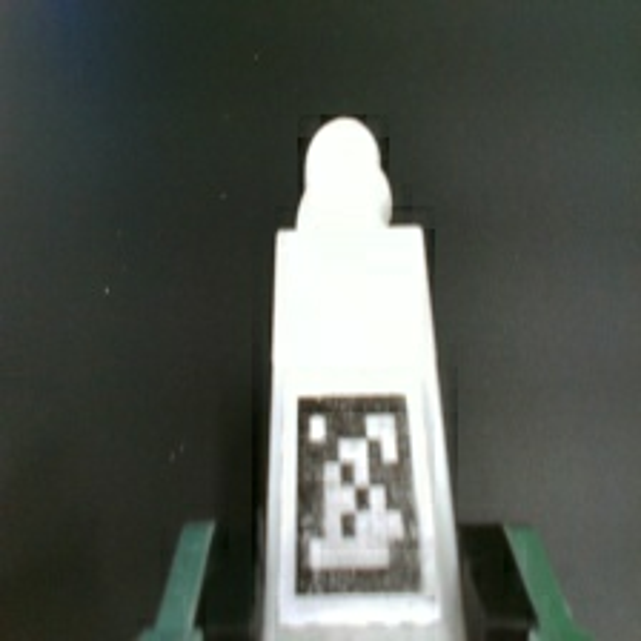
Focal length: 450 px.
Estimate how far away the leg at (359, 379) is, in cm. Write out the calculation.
Physical size ~ 2.5 cm
Endpoints: (273, 379), (436, 379)
Apparent size = 436 - 273 = 163 px
Distance = focal length * physical size / apparent size = 450 * 2.5 / 163 = 6.9 cm
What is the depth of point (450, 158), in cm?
14.2
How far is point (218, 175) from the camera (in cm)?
14.1
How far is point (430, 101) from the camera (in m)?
0.151
